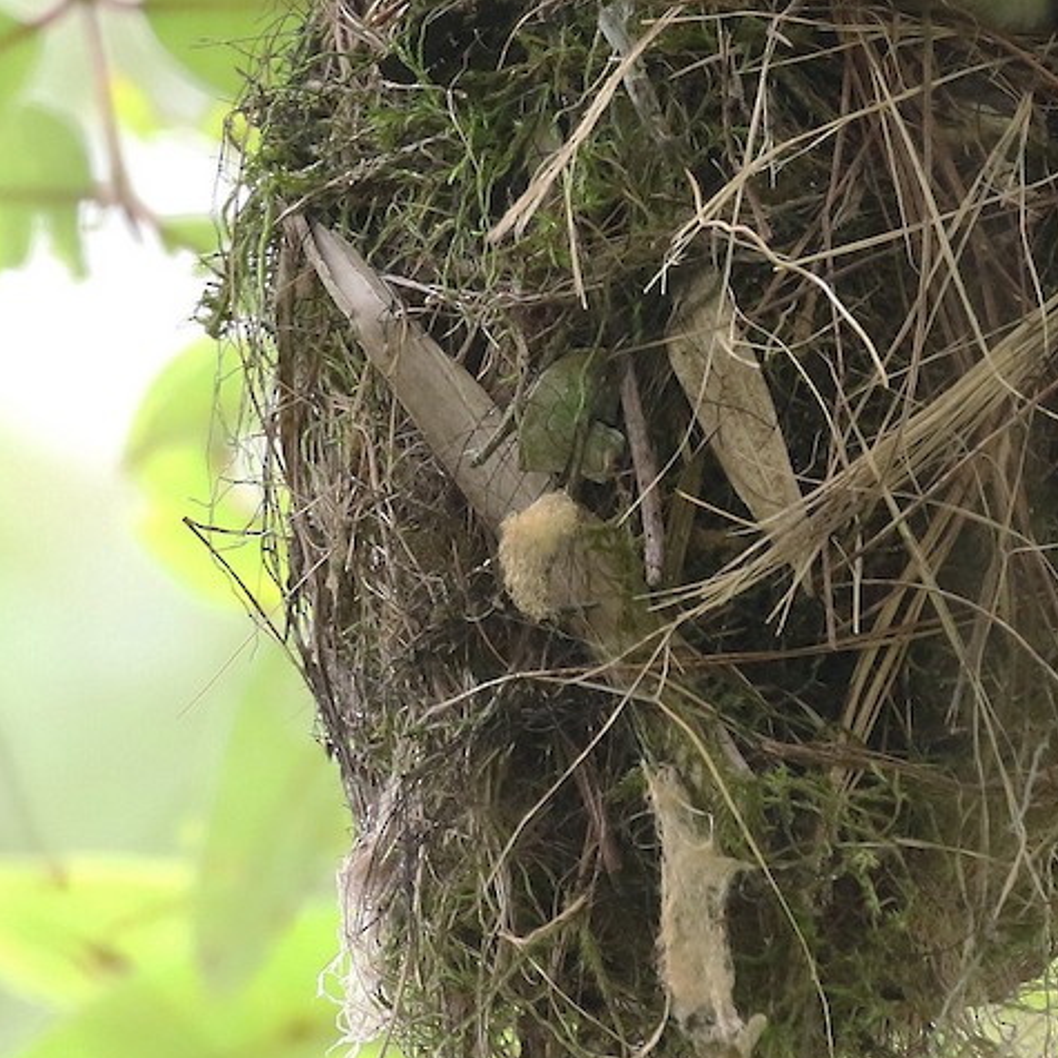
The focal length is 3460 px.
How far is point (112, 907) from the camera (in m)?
0.57
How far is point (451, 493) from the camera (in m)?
0.38
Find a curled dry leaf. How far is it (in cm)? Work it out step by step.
Pixel: (731, 399)
Edges: (689, 288), (780, 517)
Apparent size = sqrt((780 - 689)^2 + (517 - 288)^2) = 246 px
True size: about 2.6 cm
Distance from the camera = focal length * true size / apparent size = 3460 * 2.6 / 246 = 36.6 cm
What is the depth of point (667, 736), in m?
0.36
